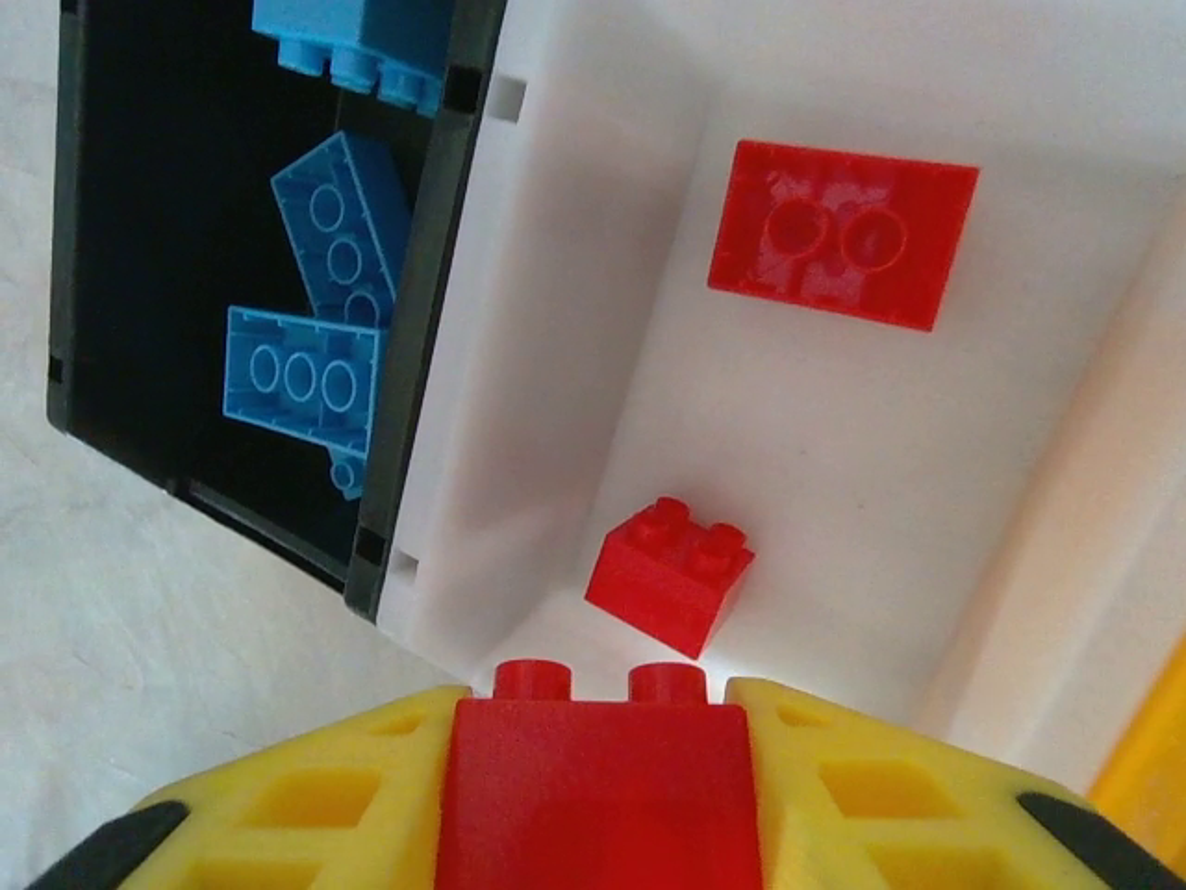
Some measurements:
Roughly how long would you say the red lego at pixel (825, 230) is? 4.7 cm.
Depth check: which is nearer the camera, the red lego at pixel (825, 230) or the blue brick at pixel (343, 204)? The red lego.
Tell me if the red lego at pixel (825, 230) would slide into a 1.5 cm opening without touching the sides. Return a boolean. False
